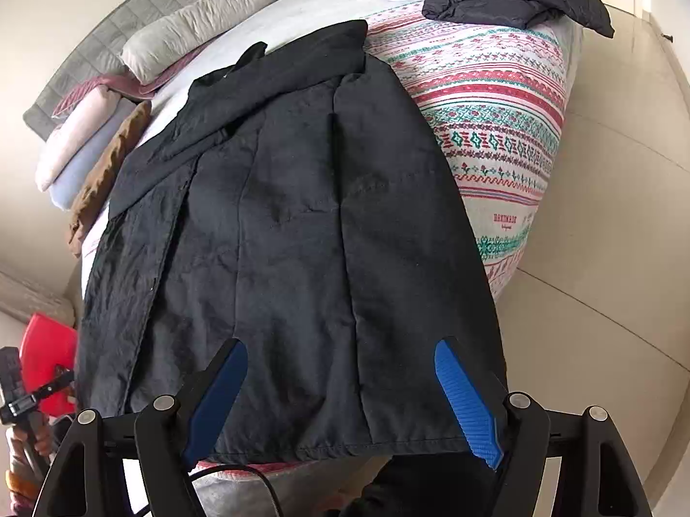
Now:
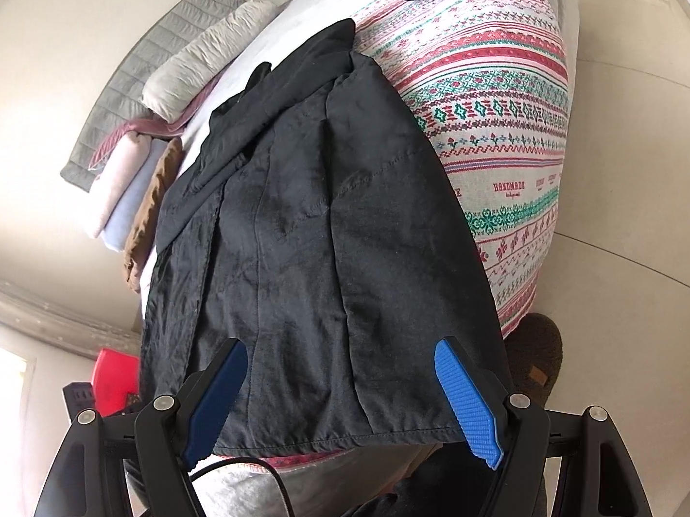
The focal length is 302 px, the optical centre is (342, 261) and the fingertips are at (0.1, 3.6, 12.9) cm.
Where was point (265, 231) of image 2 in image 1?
[252, 216]
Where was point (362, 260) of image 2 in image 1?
[378, 266]
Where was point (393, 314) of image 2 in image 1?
[407, 324]
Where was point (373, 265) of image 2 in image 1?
[390, 273]
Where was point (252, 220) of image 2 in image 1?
[235, 202]
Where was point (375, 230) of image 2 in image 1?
[394, 238]
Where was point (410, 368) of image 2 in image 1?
[422, 379]
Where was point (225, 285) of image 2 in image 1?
[192, 267]
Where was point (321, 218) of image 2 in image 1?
[330, 215]
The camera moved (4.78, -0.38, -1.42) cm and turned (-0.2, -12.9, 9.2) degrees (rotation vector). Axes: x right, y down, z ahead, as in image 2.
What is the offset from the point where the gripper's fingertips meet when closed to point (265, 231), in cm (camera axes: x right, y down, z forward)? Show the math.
Same point in image 1: (252, 216)
Lens distortion: small
With the camera's turn undone = (252, 216) rotated by (0.2, 12.9, -9.2) degrees = (316, 226)
Shift in x = 316 − 265 = 51 px
Pixels from centre = 316 − 342 = -26 px
Depth = (focal length × move right − pixels from centre × move ahead) / shift = (302 × 4.78 − (-26) × (-1.42)) / 51 = (1443.56 − 36.92) / 51 = 1406.64 / 51 = 27.6 cm
Right of the camera ≈ -7.2 cm
Down from the camera ≈ -2.8 cm
Offset = (right, down, depth) − fingertips = (-7.2, -2.8, 27.6) − (0.1, 3.6, 12.9) = (-7.3, -6.4, 14.7) cm
Between the fingers? no
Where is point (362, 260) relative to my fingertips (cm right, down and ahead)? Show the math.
Same point in image 1: (378, 266)
Lens distortion: small
With the camera's turn undone = (378, 266) rotated by (0.2, 12.9, -9.2) degrees = (450, 253)
Shift in x = 450 − 362 = 88 px
Pixels from centre = 450 − 342 = 108 px
Depth = (focal length × move right − pixels from centre × move ahead) / shift = (302 × 4.78 − 108 × (-1.42)) / 88 = (1443.56 − (-153.36)) / 88 = 1596.92 / 88 = 18.1 cm
Right of the camera = (x − centre x) × depth / focal length = (362 − 342) × 18.1 / 302 = 1.2 cm
Down from the camera = (y − centre y) × depth / focal length = (260 − 261) × 18.1 / 302 = -0.1 cm
Offset = (right, down, depth) − fingertips = (1.2, -0.1, 18.1) − (0.1, 3.6, 12.9) = (1.1, -3.7, 5.2) cm
Between the fingers? no
